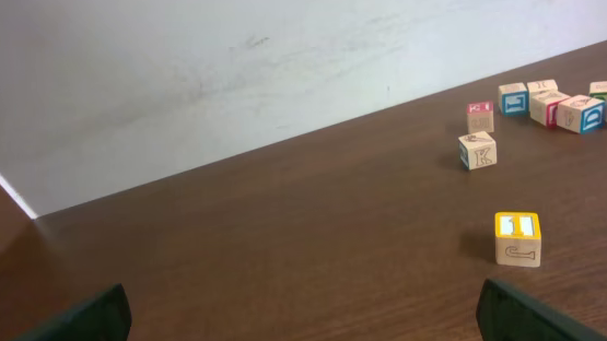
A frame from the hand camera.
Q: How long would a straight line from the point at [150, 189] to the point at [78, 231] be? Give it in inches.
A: Straight line: 5.1 inches.
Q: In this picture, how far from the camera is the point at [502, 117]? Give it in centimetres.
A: Approximately 47.9 centimetres.
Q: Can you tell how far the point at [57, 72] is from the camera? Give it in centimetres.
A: 56.6 centimetres, roughly.
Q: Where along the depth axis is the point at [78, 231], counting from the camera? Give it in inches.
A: Approximately 22.9 inches.
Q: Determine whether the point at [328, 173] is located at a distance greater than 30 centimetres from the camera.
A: yes
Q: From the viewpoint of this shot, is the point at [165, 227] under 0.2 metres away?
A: no
